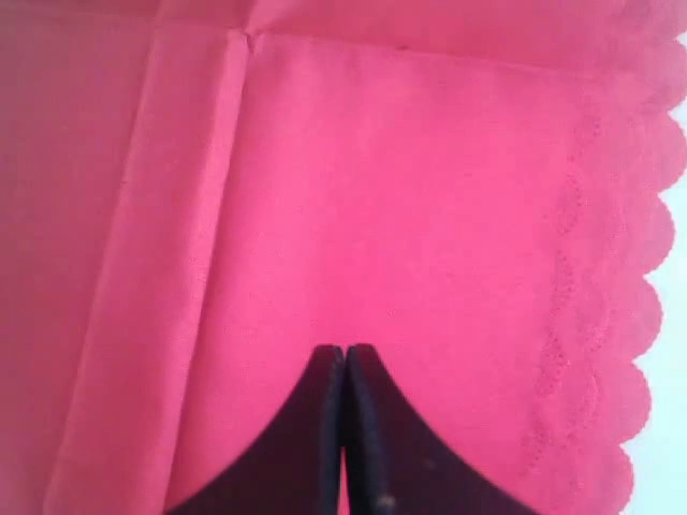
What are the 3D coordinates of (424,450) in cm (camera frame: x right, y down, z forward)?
(1.2, 3.0, 7.6)

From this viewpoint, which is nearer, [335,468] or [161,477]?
[335,468]

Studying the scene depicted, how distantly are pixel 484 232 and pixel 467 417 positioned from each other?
0.277 ft

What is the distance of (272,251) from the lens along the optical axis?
10.04 inches

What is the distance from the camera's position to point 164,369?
0.256 metres

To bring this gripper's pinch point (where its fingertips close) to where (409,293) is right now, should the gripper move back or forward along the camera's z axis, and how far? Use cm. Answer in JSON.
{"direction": "forward", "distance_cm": 12.6}

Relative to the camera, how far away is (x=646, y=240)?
0.239 m

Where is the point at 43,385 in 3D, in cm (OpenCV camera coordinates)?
(-14.8, 7.4, 26.5)

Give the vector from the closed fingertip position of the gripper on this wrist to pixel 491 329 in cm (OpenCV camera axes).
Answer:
(6.7, 0.9, 12.1)

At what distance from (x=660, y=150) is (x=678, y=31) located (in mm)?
55

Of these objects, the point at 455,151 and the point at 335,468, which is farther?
the point at 455,151

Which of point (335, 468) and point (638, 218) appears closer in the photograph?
point (335, 468)

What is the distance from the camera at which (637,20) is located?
24.1cm

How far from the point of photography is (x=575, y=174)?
0.792ft

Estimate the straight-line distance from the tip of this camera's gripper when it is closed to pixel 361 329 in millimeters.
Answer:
128

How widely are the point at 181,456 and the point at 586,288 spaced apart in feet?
0.665

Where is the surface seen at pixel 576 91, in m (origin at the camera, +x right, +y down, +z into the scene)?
(0.107, -0.066, 0.242)

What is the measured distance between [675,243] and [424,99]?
130mm

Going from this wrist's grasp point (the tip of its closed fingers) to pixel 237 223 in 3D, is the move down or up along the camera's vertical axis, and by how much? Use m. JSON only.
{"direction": "up", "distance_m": 0.040}

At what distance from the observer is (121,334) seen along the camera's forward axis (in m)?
0.261

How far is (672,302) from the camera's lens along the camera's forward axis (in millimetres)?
237

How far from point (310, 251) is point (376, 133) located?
0.213 ft

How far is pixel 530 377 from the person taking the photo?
0.238m

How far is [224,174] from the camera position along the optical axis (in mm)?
260

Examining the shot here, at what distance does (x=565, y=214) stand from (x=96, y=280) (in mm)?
227
